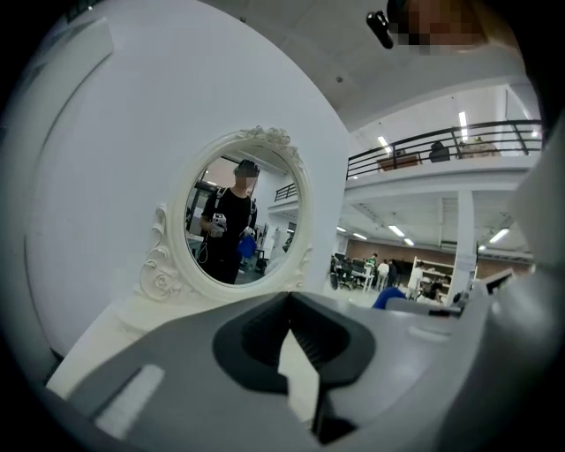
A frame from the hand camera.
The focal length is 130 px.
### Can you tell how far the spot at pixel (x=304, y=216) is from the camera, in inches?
23.3 inches from the camera.

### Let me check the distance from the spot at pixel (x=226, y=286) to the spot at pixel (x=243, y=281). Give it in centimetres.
My estimate is 6.7 centimetres.

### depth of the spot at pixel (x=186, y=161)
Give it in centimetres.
I'd say 34.6 centimetres.

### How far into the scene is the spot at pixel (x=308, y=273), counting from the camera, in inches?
24.5 inches, roughly.

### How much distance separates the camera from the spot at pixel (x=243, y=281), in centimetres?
Maybe 48.0 centimetres.

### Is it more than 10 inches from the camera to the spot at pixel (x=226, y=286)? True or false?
true

